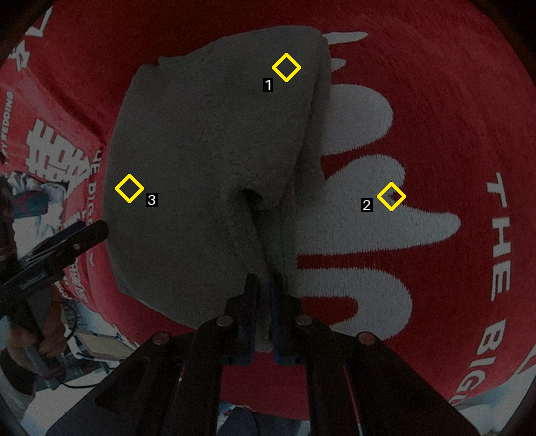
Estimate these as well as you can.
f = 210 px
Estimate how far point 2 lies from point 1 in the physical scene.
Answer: 12.6 centimetres.
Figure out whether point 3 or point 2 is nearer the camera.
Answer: Point 2.
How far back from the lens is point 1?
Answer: 12.8 centimetres.
